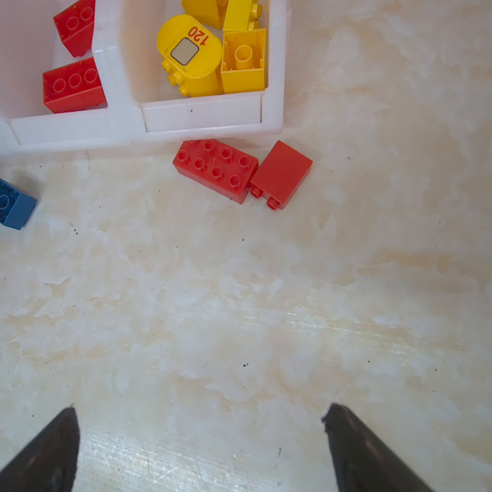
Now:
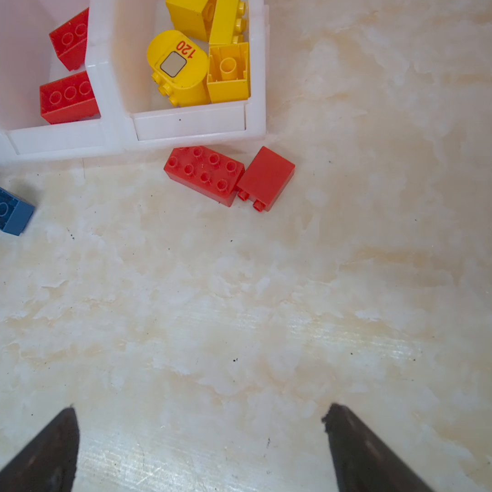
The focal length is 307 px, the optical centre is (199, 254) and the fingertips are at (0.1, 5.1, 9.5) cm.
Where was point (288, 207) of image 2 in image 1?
[303, 205]
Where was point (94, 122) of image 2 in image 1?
[100, 112]
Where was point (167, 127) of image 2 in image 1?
[177, 118]
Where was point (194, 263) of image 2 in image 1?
[204, 262]
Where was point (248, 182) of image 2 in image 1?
[262, 178]
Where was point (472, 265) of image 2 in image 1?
out of view
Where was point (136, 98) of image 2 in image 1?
[145, 87]
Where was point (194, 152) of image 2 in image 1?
[205, 145]
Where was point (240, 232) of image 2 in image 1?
[252, 231]
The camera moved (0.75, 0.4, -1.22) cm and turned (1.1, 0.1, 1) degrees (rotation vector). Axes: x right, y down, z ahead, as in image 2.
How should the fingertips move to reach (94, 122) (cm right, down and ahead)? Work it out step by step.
Same point in image 1: (100, 112)
Lens distortion: small
Corrected for the turn = (100, 112) rotated by (-1.1, -0.1, -1) degrees = (98, 121)
Shift in x = 98 - 94 = 4 px, too small to triangulate
Depth ~ 25.7 cm
Right of the camera ~ -8.8 cm
Down from the camera ~ -10.3 cm
Offset = (right, down, depth) - fingertips = (-8.8, -10.3, 25.7) - (0.1, 5.1, 9.5) = (-8.9, -15.4, 16.2) cm
Between the fingers? no
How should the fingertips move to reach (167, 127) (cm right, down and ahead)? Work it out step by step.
Same point in image 1: (177, 118)
Lens distortion: small
Corrected for the turn = (177, 118) rotated by (-1.1, -0.1, -1) degrees = (174, 125)
Shift in x = 174 - 167 = 7 px, too small to triangulate
Depth ~ 25.1 cm
Right of the camera ~ -2.6 cm
Down from the camera ~ -9.7 cm
Offset = (right, down, depth) - fingertips = (-2.6, -9.7, 25.1) - (0.1, 5.1, 9.5) = (-2.7, -14.8, 15.6) cm
Between the fingers? no
